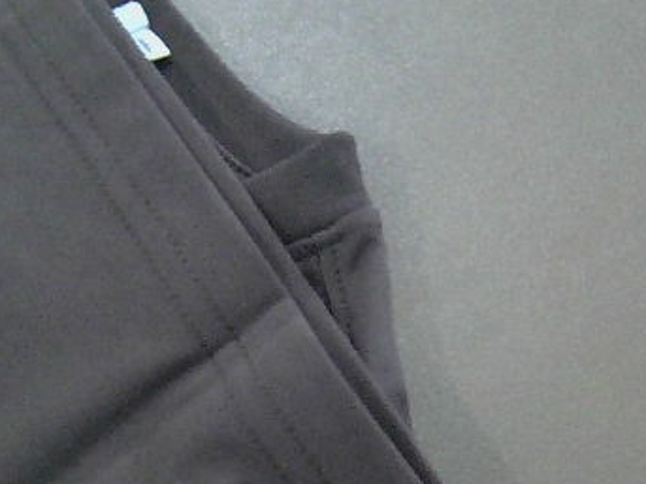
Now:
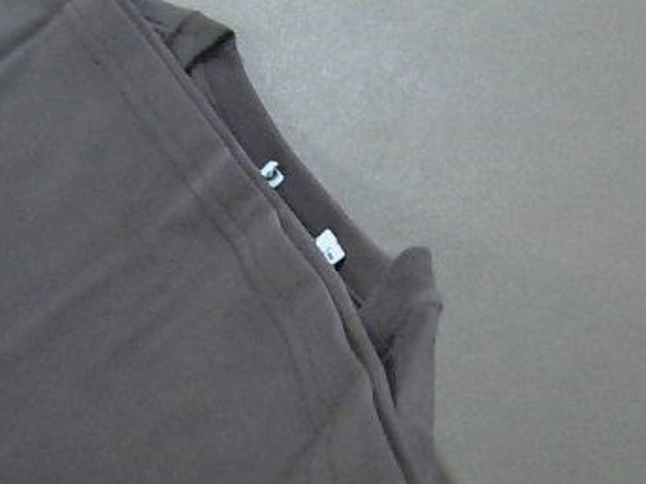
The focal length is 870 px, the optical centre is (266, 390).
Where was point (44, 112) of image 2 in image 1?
out of view
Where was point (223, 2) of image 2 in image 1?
out of view
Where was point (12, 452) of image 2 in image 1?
out of view
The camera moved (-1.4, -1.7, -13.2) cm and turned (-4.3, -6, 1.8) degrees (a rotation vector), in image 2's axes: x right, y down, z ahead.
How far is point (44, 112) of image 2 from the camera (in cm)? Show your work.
In image 1: out of view, so can't triangulate
Depth by eye ≈ 35.9 cm
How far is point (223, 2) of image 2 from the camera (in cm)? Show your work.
In image 1: out of view, so can't triangulate
Depth by eye ≈ 35.9 cm
